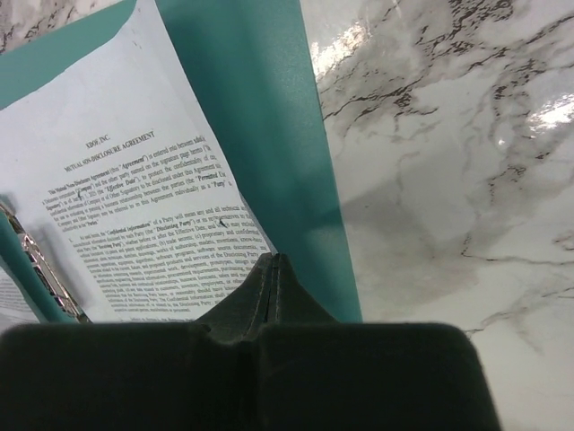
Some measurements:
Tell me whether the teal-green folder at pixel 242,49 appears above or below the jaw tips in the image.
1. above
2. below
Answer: 1
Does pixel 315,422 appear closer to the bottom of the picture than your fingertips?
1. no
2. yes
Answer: 2
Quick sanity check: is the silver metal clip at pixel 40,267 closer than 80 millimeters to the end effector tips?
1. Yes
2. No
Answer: 2
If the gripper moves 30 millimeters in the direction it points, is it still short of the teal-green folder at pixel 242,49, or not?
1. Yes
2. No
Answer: 1
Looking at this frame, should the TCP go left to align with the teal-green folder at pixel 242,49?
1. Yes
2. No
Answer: 1
